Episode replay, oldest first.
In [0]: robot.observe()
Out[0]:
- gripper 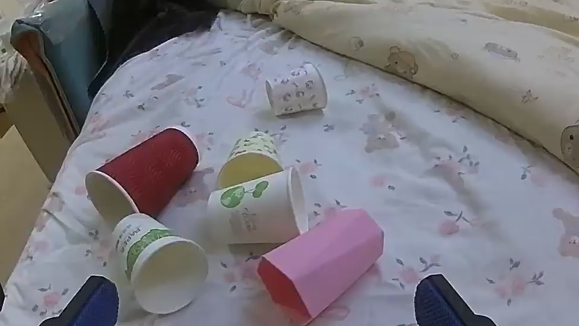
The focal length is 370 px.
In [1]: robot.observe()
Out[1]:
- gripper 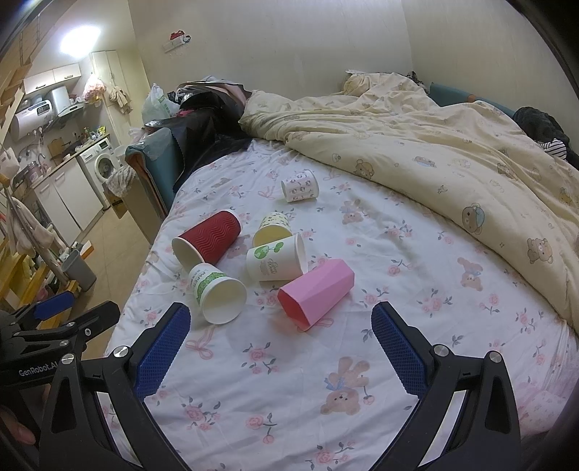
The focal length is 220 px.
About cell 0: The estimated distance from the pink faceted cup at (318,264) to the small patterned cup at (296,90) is 282 mm.
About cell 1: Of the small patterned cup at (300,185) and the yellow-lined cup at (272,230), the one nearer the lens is the yellow-lined cup.
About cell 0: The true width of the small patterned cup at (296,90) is 78 mm.
